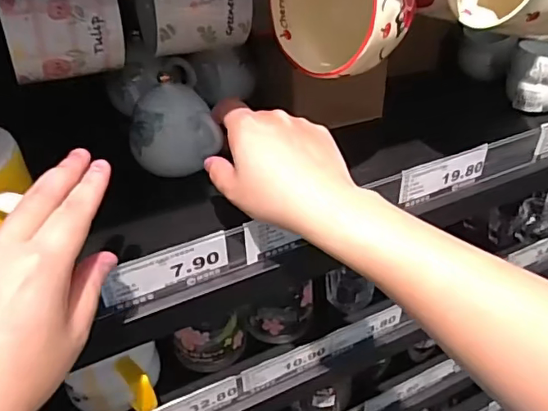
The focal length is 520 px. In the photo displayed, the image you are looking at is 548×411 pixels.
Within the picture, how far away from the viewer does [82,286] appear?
288 millimetres

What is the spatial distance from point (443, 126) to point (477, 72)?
76 millimetres

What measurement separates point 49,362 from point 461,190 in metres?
0.358

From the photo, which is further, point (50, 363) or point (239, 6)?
point (239, 6)

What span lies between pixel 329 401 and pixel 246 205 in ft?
1.175

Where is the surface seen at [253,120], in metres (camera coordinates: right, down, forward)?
(-0.014, -0.058, 0.357)

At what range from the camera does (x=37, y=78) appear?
39.9cm

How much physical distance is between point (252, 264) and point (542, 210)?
0.438 meters

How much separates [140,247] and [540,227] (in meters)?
0.480

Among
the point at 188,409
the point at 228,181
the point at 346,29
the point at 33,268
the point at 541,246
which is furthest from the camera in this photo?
the point at 541,246

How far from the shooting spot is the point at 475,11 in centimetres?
38.8

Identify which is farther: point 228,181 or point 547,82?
point 547,82

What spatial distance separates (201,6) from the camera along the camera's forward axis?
0.410m

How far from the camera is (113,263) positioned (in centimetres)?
31.1

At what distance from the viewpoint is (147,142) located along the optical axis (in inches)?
17.75

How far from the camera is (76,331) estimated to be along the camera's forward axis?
269mm

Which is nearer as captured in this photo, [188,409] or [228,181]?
[228,181]

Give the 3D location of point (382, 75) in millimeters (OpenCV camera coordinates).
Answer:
(110, -131, 523)

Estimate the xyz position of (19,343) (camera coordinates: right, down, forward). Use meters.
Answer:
(-0.115, 0.063, 0.241)

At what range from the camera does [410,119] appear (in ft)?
2.175

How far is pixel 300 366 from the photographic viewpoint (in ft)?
1.703

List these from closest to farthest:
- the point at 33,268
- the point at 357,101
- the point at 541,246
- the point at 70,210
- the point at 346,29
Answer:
the point at 33,268 < the point at 70,210 < the point at 346,29 < the point at 357,101 < the point at 541,246

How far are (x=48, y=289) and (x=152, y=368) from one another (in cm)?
29.6
